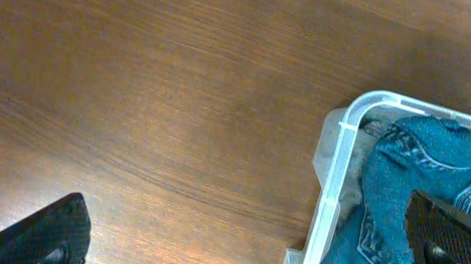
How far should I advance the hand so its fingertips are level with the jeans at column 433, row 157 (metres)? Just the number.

0.13

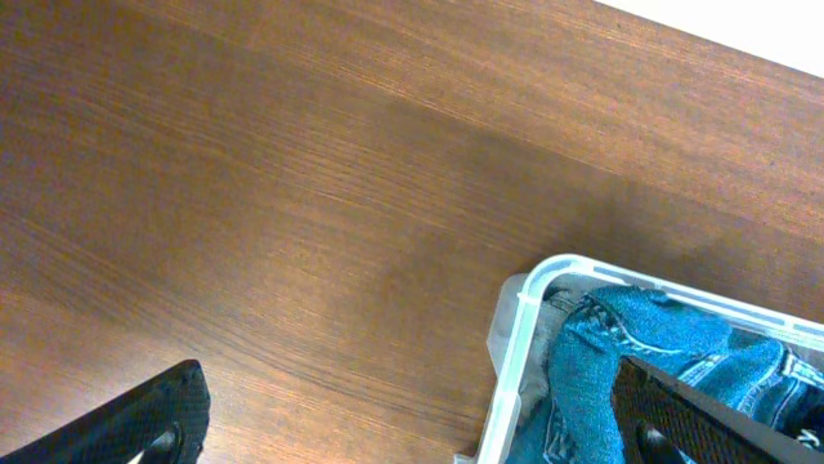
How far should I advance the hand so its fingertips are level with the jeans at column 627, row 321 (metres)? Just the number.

0.12

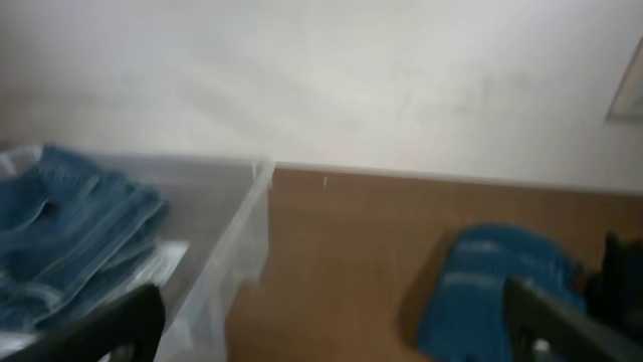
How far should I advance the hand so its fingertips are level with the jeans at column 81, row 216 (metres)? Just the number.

0.26

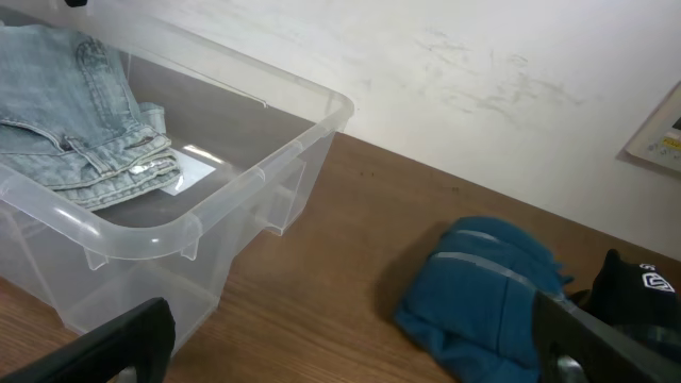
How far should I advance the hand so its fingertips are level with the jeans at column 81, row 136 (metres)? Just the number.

0.25

